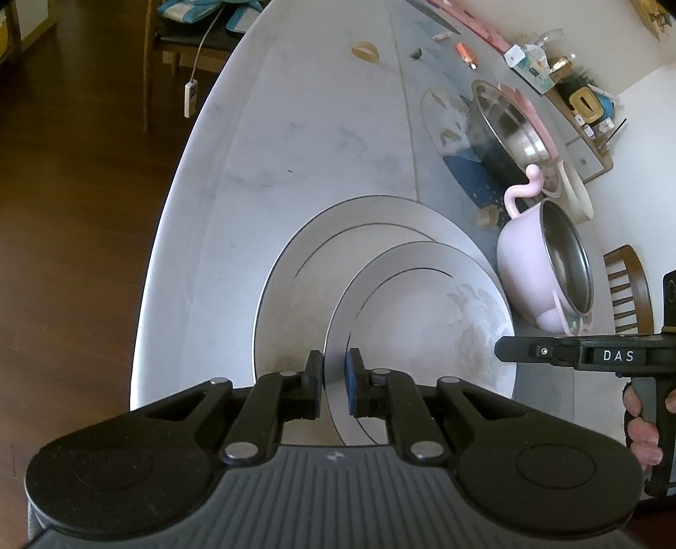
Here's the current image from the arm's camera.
estimated 3D distance, the large plate at (295, 270) to the small plate at (422, 321):
9.0cm
d_depth(the spot at pixel (353, 120), the spot at pixel (224, 306)):
9.5cm
the small plate at (422, 321) observed depth:
19.5cm
estimated depth of the large plate at (295, 270):
15.9cm
